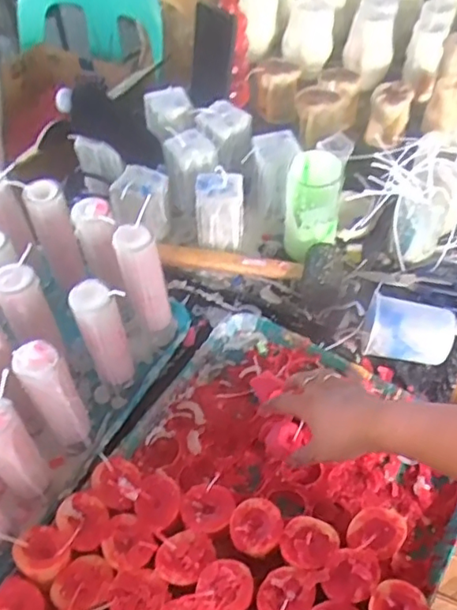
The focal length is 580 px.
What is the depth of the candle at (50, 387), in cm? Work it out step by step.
Endpoints: (23, 344), (86, 443)
True span ≈ 11.3 cm
Apparent span = √((86 − 23)² + (443 − 344)²) = 117 px
Depth = focal length × true span / apparent span = 580 × 11.3 / 117 = 56.0 cm
